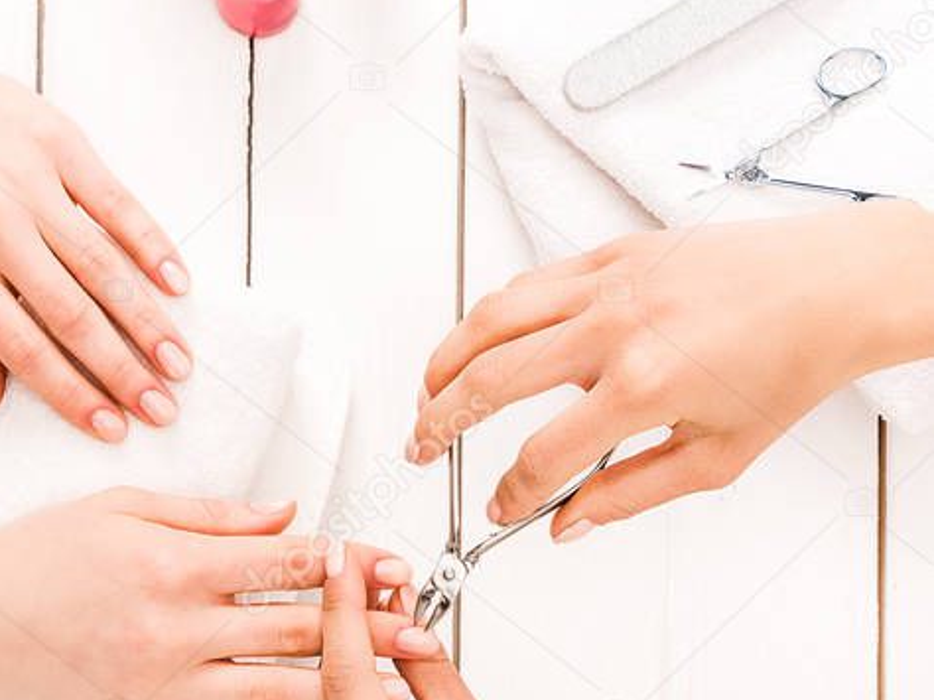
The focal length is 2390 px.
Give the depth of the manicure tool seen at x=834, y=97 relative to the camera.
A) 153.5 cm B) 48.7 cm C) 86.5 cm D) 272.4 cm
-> C
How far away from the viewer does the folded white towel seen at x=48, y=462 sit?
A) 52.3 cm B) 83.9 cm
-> B
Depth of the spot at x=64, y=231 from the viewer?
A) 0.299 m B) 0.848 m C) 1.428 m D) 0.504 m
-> B
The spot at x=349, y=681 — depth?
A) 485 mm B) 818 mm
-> B
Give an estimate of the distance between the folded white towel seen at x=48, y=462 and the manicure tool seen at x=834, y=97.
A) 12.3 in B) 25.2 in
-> A
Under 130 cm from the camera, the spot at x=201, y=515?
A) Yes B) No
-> A
